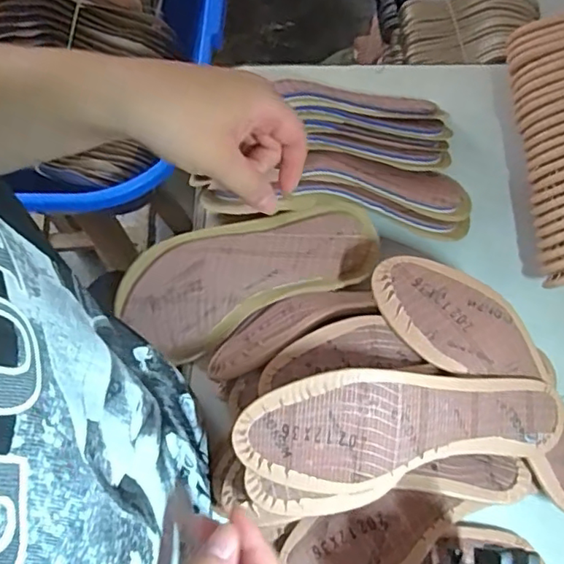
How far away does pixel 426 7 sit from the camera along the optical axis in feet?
3.49

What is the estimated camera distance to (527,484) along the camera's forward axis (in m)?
0.39

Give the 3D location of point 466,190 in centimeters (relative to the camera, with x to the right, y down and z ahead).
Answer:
(17.6, -8.5, 54.9)

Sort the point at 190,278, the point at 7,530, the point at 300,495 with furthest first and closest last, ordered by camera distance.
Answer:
1. the point at 190,278
2. the point at 300,495
3. the point at 7,530

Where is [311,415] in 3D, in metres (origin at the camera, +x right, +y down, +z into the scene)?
(0.019, 0.086, 0.355)

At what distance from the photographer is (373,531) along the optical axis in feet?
1.24

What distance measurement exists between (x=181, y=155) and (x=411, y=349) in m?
0.20

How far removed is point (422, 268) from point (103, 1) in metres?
0.49

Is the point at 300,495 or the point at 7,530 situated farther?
the point at 300,495

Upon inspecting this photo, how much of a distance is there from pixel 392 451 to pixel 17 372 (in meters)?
0.23

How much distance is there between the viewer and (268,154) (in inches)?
16.03

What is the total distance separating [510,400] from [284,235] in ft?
0.75

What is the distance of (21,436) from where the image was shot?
8.41 inches

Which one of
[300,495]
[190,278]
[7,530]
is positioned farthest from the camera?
[190,278]

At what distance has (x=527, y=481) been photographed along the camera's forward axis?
1.298 feet

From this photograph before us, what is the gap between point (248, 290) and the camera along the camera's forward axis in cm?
48.6

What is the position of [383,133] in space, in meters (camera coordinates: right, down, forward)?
(0.093, -0.134, 0.534)

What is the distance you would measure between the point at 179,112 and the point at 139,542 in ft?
0.78

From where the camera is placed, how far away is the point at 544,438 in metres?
0.39

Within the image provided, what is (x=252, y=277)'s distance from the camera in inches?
19.20

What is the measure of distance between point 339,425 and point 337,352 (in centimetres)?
6.6
